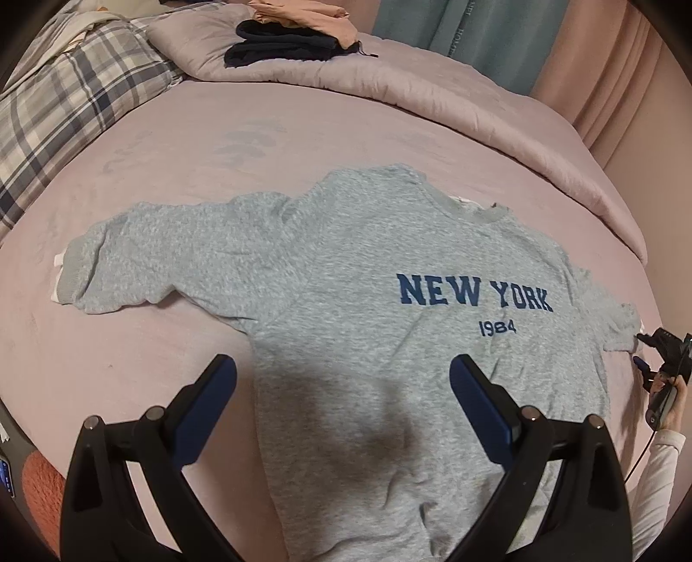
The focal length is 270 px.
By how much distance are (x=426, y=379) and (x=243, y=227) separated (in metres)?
0.217

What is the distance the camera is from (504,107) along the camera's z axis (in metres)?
0.593

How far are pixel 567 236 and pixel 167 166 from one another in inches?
26.97

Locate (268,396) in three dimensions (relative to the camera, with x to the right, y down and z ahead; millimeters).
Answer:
(-55, 79, 168)

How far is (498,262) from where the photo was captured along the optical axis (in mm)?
280

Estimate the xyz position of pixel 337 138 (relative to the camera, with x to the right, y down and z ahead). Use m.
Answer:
(-0.014, -0.222, 0.366)

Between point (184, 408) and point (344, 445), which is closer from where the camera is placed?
point (184, 408)

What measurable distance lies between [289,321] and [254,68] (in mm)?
605

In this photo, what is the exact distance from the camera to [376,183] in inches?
11.97

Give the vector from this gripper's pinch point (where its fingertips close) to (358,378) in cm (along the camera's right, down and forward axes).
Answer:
(0.8, 3.5, 5.5)

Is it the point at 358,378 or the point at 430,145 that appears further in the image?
the point at 430,145

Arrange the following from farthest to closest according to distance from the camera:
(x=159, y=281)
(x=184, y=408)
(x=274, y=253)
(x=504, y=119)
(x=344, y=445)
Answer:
(x=504, y=119) → (x=274, y=253) → (x=159, y=281) → (x=344, y=445) → (x=184, y=408)

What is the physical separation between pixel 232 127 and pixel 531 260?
1.598 feet

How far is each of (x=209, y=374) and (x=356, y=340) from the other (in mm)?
130

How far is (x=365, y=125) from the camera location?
41.0cm

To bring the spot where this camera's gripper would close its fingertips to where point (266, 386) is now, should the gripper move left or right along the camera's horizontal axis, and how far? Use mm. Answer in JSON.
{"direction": "left", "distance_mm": 56}

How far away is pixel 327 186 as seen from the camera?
0.866ft

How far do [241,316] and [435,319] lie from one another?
16.2 cm

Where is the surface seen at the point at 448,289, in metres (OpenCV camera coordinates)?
(0.099, 0.006, 0.248)

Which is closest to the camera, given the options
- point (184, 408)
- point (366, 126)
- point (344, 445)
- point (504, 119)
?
point (184, 408)

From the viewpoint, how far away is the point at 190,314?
7.48 inches

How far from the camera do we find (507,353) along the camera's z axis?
21.9 centimetres

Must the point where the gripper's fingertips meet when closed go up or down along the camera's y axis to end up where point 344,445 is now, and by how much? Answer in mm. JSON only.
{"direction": "down", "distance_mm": 75}

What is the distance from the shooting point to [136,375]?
15.1 centimetres

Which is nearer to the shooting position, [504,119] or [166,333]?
[166,333]

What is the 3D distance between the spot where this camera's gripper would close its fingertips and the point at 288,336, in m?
0.076

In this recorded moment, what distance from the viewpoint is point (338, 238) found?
0.836 ft
